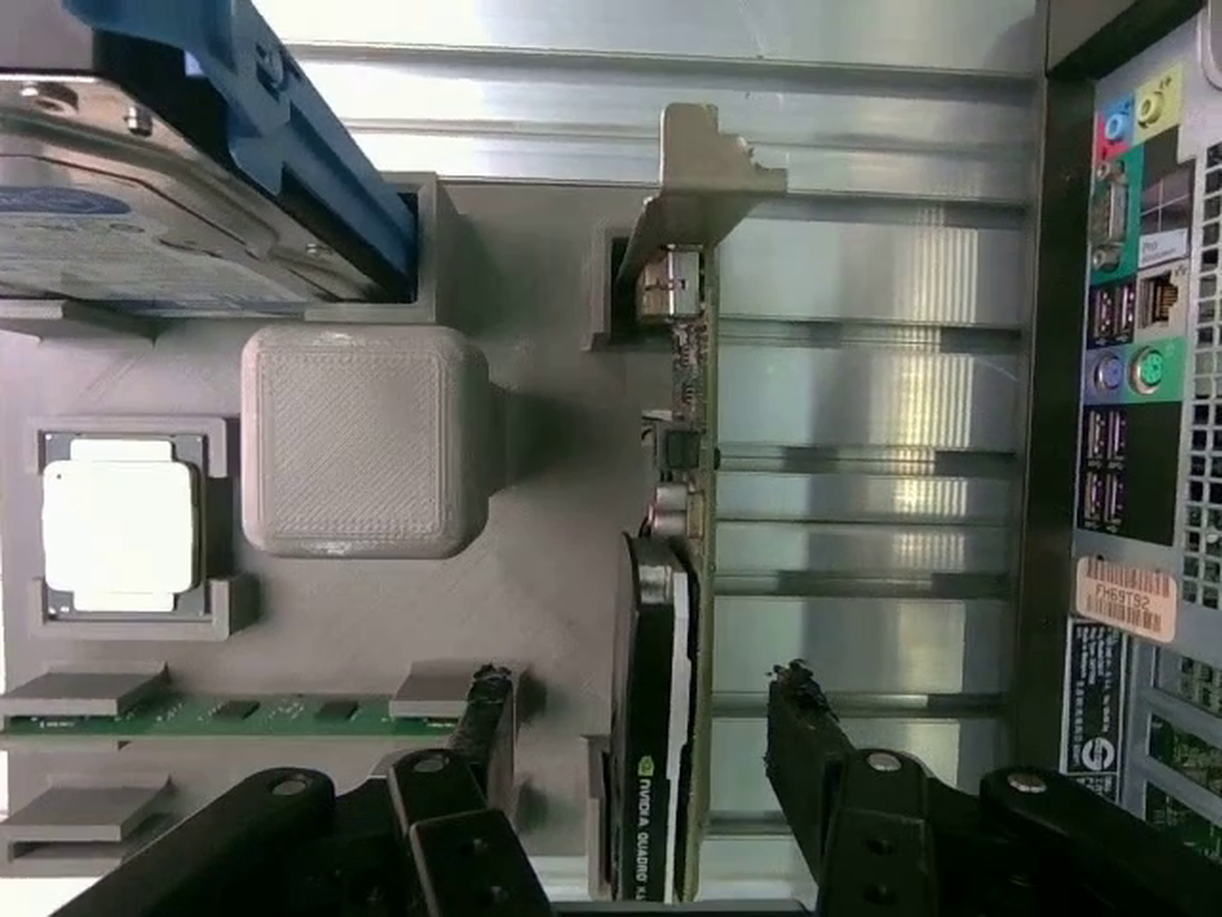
Does a push to the right in the image carry the grey block located at (x=365, y=440) toward or away from the gpu?
Toward.
A curtain drawn sideways across the camera's view hides the grey block located at (x=365, y=440) sooner than the gpu. Was it drawn from the left or right?
Left.
If a robot cleared objects in order of distance from the camera, farthest first, would the gpu be cleared before the grey block located at (x=365, y=440)?
Yes.
